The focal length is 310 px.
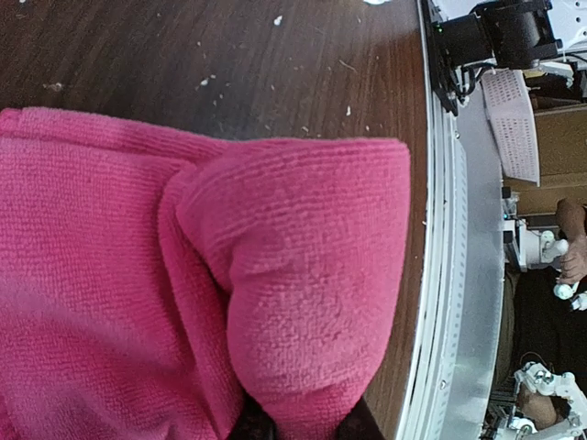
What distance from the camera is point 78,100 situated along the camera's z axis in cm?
6.8

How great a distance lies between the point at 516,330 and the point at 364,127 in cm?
94.7

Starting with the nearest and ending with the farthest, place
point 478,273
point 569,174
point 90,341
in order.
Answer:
point 90,341 < point 478,273 < point 569,174

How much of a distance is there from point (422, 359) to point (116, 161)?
254mm

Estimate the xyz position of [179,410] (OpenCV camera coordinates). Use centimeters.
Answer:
(-3.4, 5.1, 7.2)

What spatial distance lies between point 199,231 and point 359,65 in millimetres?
166

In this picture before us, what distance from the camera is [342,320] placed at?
0.204 feet

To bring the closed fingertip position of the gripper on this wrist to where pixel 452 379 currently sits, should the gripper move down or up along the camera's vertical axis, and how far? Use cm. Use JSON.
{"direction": "down", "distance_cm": 12.0}

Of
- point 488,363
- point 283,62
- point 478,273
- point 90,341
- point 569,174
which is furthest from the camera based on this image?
point 569,174

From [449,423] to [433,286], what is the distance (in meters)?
0.22

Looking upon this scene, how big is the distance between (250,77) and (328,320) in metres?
0.10

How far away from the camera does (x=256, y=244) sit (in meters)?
0.06

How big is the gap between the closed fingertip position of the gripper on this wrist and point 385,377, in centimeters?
11.6

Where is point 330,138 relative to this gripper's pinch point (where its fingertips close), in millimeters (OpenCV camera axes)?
(14, -99, 58)

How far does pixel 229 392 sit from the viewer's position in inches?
2.71

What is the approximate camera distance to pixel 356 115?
171 mm

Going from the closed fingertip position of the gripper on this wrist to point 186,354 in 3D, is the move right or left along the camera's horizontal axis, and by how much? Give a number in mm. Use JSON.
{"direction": "left", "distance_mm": 33}

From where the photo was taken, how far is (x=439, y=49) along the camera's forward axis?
0.30m

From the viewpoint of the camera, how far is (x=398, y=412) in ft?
0.66

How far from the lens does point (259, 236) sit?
6.0cm

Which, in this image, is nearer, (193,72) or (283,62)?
(193,72)

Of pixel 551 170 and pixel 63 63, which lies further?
pixel 551 170

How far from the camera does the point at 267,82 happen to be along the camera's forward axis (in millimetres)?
121

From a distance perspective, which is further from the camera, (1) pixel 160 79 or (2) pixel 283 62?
(2) pixel 283 62

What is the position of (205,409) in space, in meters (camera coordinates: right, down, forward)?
(-0.028, 0.052, 0.076)

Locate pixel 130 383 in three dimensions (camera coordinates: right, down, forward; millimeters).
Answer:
(-45, 41, 66)

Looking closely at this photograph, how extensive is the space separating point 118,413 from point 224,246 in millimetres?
55
